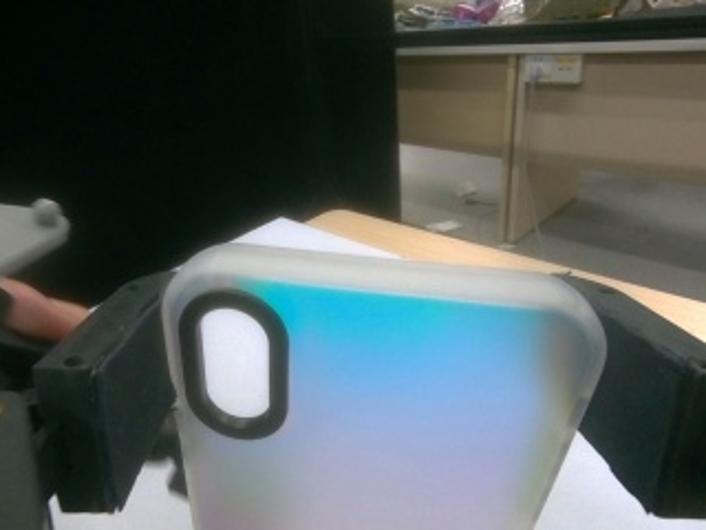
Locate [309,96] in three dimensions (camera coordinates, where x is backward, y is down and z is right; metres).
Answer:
(-1.490, -0.527, -0.137)

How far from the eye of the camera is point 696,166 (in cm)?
140.8

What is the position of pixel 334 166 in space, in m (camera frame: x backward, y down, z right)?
(-1.623, -0.332, -0.067)

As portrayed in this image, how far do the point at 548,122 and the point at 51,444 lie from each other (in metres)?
1.75

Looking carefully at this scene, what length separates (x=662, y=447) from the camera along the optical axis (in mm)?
78

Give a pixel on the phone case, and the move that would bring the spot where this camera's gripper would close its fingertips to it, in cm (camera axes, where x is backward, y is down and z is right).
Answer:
(380, 407), offset (3.0, 1.8, 0.4)

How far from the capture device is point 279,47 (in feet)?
4.61

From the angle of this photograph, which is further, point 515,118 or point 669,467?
point 515,118

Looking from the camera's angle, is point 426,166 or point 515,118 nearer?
point 515,118

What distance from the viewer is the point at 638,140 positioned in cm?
146.6

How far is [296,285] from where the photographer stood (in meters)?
0.07

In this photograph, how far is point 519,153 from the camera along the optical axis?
1.71 meters

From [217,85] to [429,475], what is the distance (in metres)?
1.32

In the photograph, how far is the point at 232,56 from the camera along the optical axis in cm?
127.1

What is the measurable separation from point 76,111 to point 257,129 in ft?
1.85

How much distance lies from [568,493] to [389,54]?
131.5 centimetres

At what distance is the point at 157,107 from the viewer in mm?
1084

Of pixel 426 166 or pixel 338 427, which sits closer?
pixel 338 427
